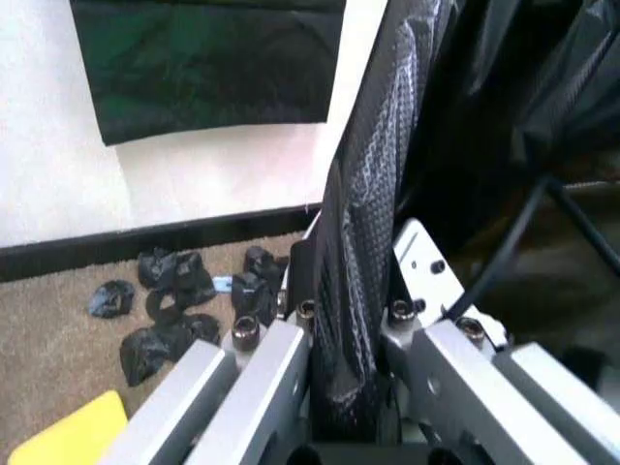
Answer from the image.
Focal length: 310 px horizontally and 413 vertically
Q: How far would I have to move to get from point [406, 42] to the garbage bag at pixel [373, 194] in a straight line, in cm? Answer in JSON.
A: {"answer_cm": 3.7}
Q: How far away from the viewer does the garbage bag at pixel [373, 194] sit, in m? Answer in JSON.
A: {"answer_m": 0.090}
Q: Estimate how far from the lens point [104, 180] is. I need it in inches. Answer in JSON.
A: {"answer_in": 17.4}
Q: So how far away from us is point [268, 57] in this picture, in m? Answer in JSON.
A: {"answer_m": 0.392}
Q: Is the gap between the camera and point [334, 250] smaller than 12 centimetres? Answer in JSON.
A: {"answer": true}
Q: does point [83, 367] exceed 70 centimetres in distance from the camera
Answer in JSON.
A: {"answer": false}
